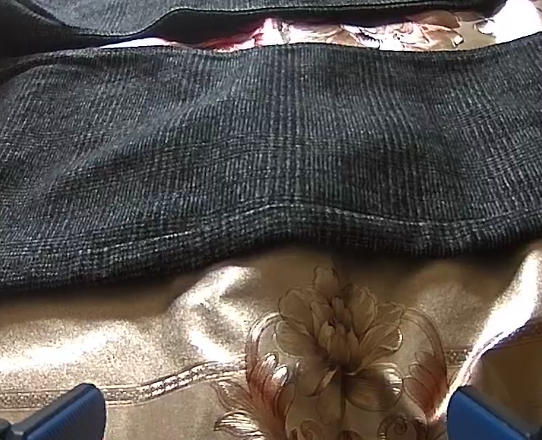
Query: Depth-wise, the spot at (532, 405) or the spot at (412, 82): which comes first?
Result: The nearer one is the spot at (532, 405).
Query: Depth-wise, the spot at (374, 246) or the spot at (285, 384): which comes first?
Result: The nearer one is the spot at (285, 384).
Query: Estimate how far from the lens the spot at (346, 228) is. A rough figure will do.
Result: It's about 22 cm away.
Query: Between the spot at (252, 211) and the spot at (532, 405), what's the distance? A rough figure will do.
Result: Looks like 14 cm.
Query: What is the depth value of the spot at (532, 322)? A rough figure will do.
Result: Roughly 20 cm from the viewpoint.
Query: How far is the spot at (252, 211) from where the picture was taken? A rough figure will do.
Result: Maybe 22 cm.
